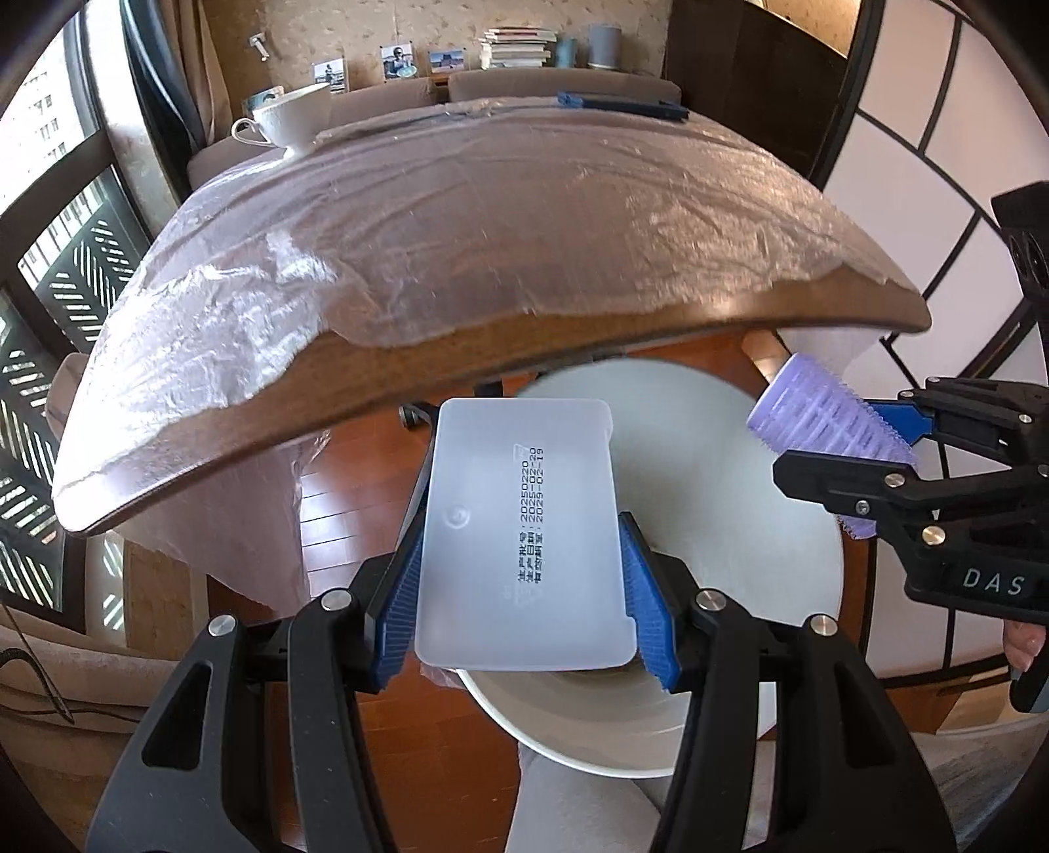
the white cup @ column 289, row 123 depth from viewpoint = 25.1 centimeters
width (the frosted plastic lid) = 4.8 centimeters
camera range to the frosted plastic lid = 9.1 centimeters
